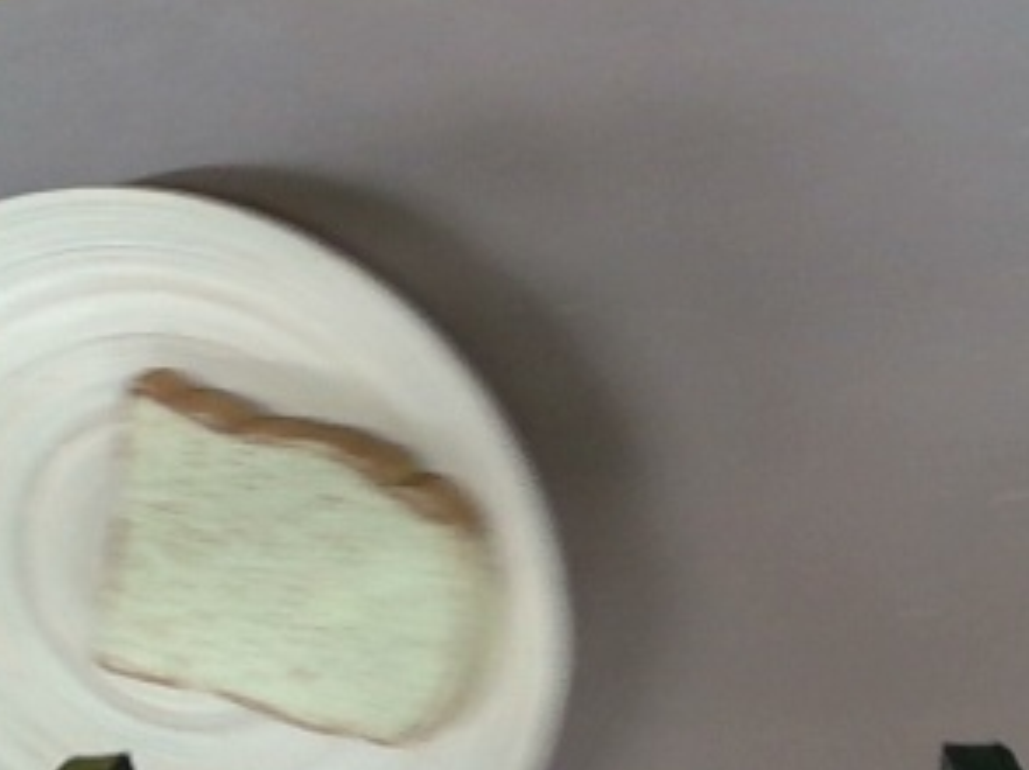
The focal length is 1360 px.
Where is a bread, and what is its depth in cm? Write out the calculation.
Pixel: (299, 575)
Edges: (116, 513), (496, 622)
Size in the image = √((496 − 116)² + (622 − 513)²) = 395 px
True size ≈ 14.8 cm
Distance = focal length × true size ÷ size in the image = 1360 × 14.8 ÷ 395 = 51.0 cm
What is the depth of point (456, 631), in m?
0.472
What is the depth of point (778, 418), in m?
0.476
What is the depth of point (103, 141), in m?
0.486
